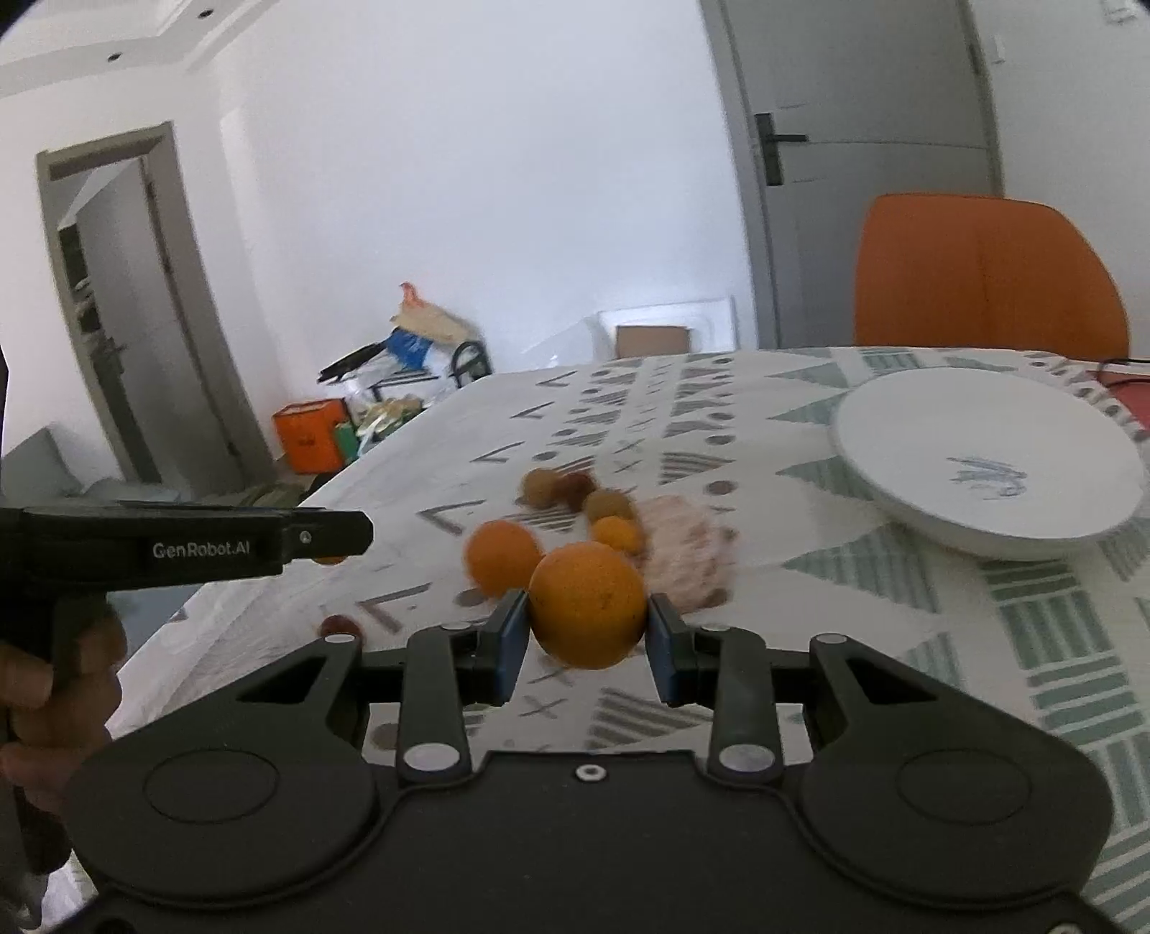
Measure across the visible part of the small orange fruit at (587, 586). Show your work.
Actual size ≈ 3.3 cm
Edges: (587, 542), (587, 668)
Size in the image = 668 - 542 = 126 px
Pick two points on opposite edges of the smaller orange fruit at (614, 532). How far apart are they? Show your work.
Actual size ≈ 2.9 cm
Edges: (592, 525), (643, 542)
Size in the image = sqrt((643 - 592)^2 + (542 - 525)^2) = 54 px
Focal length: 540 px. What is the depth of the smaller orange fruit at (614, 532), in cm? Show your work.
Distance = focal length * actual size / size in the image = 540 * 2.9 / 54 = 29.0 cm
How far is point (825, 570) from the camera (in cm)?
24.3
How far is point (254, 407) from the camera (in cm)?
242.3
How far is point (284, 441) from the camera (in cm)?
247.8
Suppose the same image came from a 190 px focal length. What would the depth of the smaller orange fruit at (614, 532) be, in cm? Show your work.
Distance = focal length * actual size / size in the image = 190 * 2.9 / 54 = 10.2 cm
